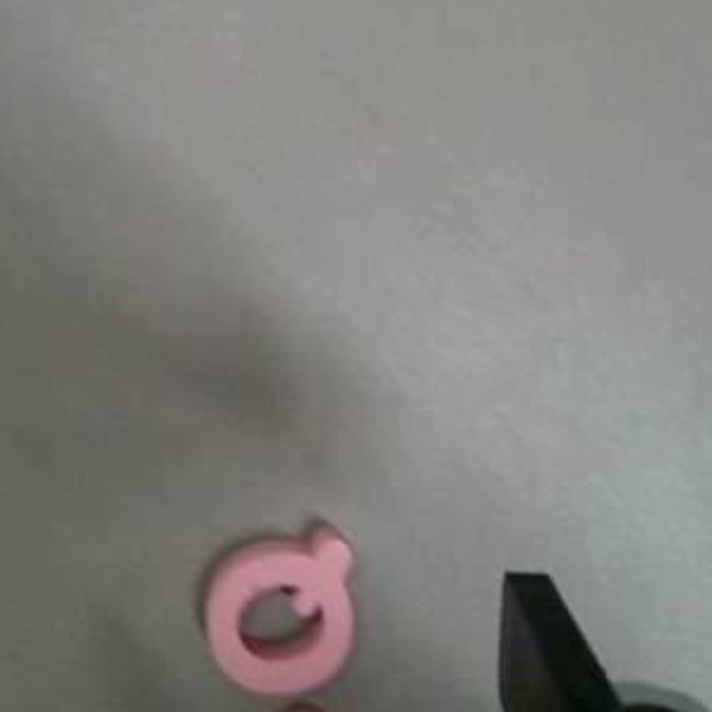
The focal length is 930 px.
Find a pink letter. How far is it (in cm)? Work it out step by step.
Pixel: (310, 569)
Opposite edges: (276, 537), (281, 693)
Size in the image = sqrt((281 - 276)**2 + (693 - 537)**2) = 156 px
Physical size ~ 3.4 cm
Distance from the camera = focal length * physical size / size in the image = 930 * 3.4 / 156 = 20.3 cm
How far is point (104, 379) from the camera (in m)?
0.198
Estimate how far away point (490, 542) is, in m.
0.208
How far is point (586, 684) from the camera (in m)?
0.117
